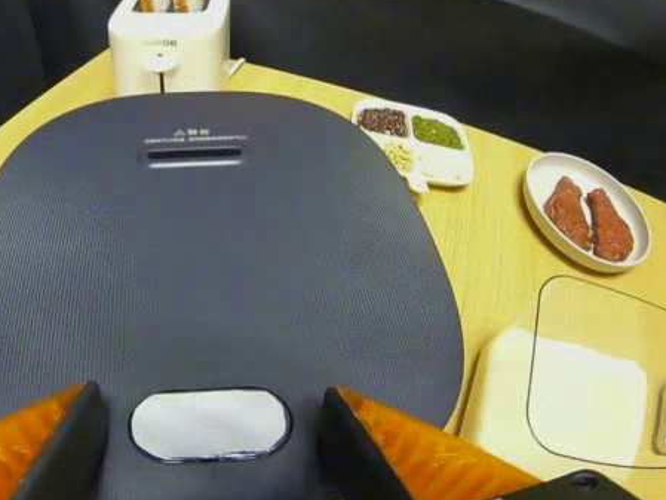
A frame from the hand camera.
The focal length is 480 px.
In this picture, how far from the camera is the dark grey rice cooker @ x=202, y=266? About 176 mm.
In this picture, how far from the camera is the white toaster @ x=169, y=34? About 360 mm.
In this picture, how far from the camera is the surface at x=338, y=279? About 186 mm.
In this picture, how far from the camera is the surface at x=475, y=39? About 631 mm.
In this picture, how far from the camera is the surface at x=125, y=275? About 167 mm.
